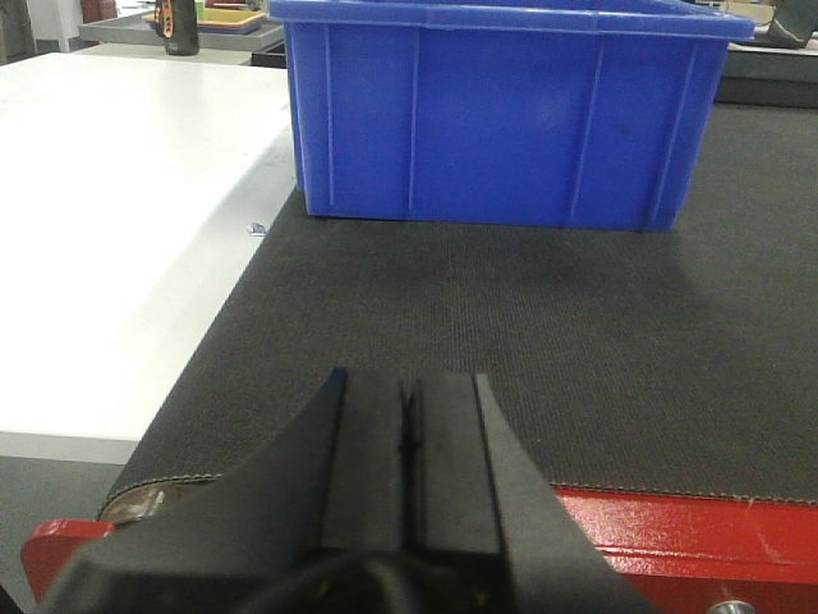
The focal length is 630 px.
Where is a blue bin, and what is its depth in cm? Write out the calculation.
Location: (506, 111)
Edges: (294, 115), (707, 115)
Apparent size = 707 - 294 = 413 px
Physical size ≈ 31.5 cm
Distance from the camera = focal length * physical size / apparent size = 630 * 31.5 / 413 = 48.1 cm
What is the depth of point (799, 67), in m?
0.999
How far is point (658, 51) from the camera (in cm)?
45.7
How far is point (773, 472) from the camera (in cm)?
28.6
